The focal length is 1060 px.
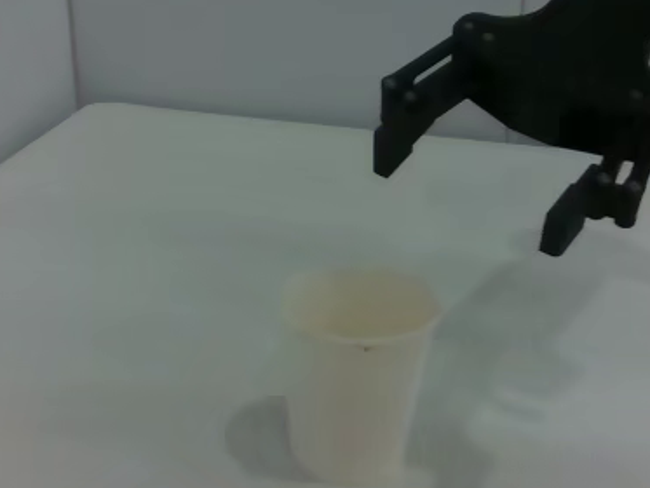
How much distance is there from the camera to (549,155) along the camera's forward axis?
0.908 meters

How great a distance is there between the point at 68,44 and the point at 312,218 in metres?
0.328

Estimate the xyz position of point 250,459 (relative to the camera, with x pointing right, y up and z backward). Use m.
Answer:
(-0.034, -0.099, -0.481)

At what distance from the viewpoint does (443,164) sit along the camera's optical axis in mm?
873

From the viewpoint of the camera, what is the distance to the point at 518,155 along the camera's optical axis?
903 millimetres

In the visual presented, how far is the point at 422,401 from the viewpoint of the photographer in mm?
538

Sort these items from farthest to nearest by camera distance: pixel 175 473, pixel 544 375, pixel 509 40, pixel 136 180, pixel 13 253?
pixel 136 180, pixel 13 253, pixel 544 375, pixel 175 473, pixel 509 40

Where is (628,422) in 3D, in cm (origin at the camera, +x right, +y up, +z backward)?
(15.1, -8.9, -53.5)

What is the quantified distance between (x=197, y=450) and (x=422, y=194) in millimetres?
376

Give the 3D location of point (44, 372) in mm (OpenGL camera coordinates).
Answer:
(-144, -66, -538)

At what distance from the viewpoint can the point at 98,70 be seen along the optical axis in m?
0.960

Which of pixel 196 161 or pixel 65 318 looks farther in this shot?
pixel 196 161

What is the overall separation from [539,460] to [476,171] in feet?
1.311

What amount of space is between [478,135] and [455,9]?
0.111 metres

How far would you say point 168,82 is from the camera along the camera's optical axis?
95.5 cm

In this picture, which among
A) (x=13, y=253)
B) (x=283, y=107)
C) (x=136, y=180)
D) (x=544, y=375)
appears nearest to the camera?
(x=544, y=375)

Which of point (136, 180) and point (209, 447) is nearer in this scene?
point (209, 447)

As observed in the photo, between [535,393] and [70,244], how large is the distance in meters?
0.312

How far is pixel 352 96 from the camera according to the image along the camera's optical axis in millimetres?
936

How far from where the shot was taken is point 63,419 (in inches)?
19.65

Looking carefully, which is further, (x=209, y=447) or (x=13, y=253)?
(x=13, y=253)

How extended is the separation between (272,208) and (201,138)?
0.157 metres

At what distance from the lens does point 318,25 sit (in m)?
0.916
